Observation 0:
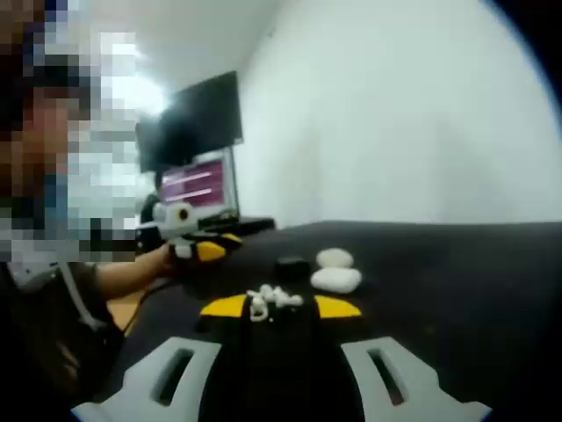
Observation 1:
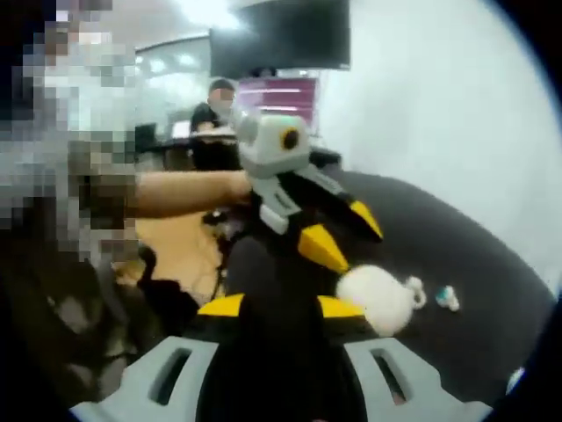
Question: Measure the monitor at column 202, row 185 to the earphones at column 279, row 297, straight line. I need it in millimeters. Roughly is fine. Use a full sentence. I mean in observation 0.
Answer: distance from the monitor at column 202, row 185 to the earphones at column 279, row 297 is roughly 692 millimeters

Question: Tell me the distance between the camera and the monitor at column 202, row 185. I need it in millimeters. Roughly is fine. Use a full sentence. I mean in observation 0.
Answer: The z-distance from the camera to the monitor at column 202, row 185 is 748 millimeters.

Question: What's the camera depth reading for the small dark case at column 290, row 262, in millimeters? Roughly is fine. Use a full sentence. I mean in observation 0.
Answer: Relative to the camera, the small dark case at column 290, row 262 sits at a depth of 272 millimeters.

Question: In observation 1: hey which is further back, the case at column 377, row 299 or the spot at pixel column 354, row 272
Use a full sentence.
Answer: Of the case at column 377, row 299 and the spot at pixel column 354, row 272, the one with the larger depth is the spot at pixel column 354, row 272.

